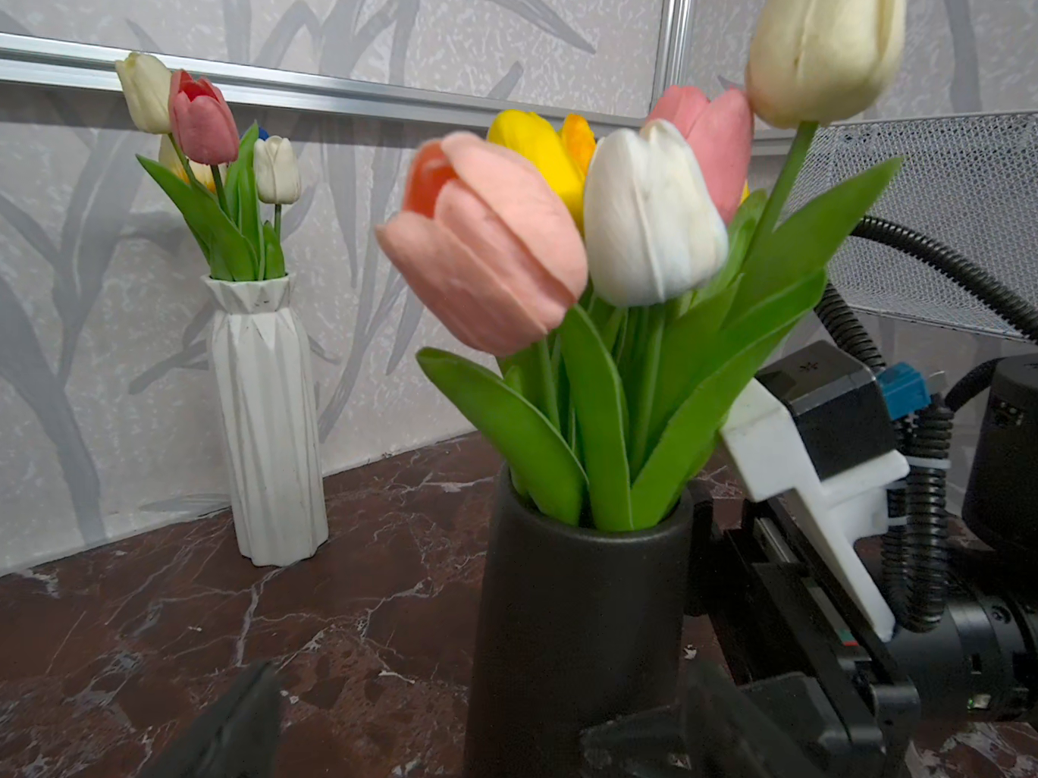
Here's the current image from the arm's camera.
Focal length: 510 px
Question: What's the camera's distance to the cream tulip at [145, 76], in meters? Tell me briefly.
Answer: Depth: 0.312 m.

Question: Looking at the white tulip at [656, 231], how wide is it, in meters? Tell me briefly.
Answer: Probably around 0.031 m.

Question: Find which of the white tulip at [656, 231] and the white ribbed vase at [256, 338] lies farther from the camera. Tell me briefly.
Answer: It's the white ribbed vase.

Question: Give an estimate of the distance between the cream tulip at [145, 76] and the black cylindrical vase at [584, 594]. Use meters. Tell me briefly.
Answer: Close to 0.372 m.

Question: distance the white ribbed vase at [256, 338] and the white tulip at [656, 231]
Use meters. Tell me briefly.
Answer: They're about 0.350 m apart.

Question: What length does the white ribbed vase at [256, 338] have, in meters? Tell me briefly.
Answer: I'd guess 0.235 m.

